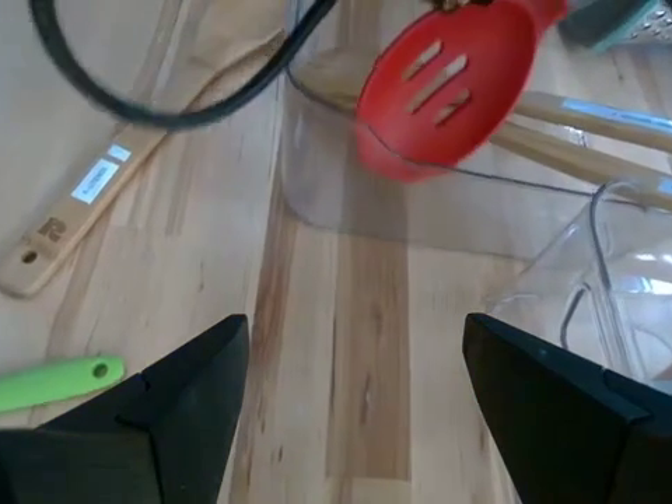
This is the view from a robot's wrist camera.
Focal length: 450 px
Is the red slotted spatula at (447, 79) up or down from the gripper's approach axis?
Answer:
In the gripper frame, the vertical direction toward the red slotted spatula at (447, 79) is up.
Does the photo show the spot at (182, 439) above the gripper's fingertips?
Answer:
No.
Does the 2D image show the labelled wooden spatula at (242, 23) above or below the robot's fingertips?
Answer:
The labelled wooden spatula at (242, 23) appears above the robot's fingertips in the 2D image.
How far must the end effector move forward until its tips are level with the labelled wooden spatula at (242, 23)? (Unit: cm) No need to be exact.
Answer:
Measured along the approach axis, the fingertips are short of the labelled wooden spatula at (242, 23) by 29 cm.
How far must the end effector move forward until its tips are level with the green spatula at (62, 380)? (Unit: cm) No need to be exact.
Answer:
Measured along the approach axis, the fingertips are short of the green spatula at (62, 380) by 8 cm.
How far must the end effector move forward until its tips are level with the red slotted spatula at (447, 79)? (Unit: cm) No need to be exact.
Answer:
Measured along the approach axis, the fingertips are short of the red slotted spatula at (447, 79) by 14 cm.
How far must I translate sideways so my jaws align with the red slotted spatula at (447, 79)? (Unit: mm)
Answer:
The lateral offset of the red slotted spatula at (447, 79) from the gripper fingertips is 52 mm to the right.
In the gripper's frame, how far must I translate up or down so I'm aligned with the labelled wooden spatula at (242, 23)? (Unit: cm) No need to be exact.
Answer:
The TCP, moving up or down in the gripper frame to center on the labelled wooden spatula at (242, 23), needs to go 10 cm up.
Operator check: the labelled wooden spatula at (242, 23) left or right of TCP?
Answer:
Measured against the claw, the labelled wooden spatula at (242, 23) lies left.
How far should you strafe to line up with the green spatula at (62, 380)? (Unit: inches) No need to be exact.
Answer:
The lateral shift required before the jaws line up with the green spatula at (62, 380) is 5 in to the left.
